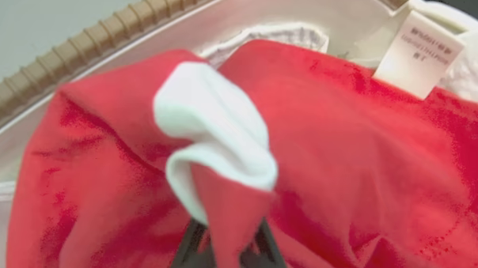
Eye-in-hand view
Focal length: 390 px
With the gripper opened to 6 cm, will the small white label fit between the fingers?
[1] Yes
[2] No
1
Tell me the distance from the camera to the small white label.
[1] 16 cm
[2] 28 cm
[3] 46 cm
1
